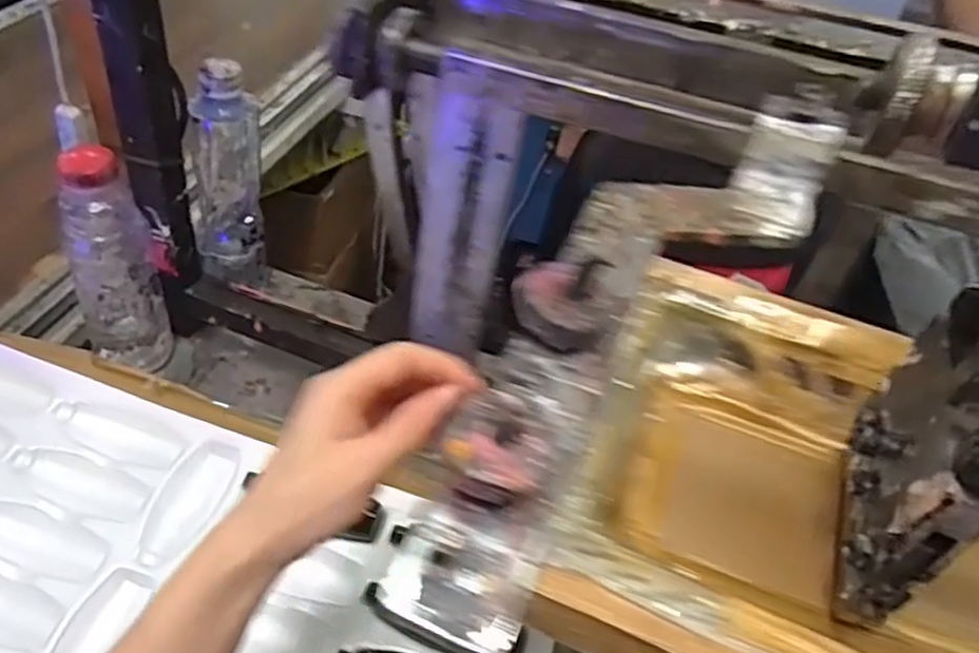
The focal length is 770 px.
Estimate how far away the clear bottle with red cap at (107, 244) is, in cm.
60.5
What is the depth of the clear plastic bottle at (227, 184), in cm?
63.7
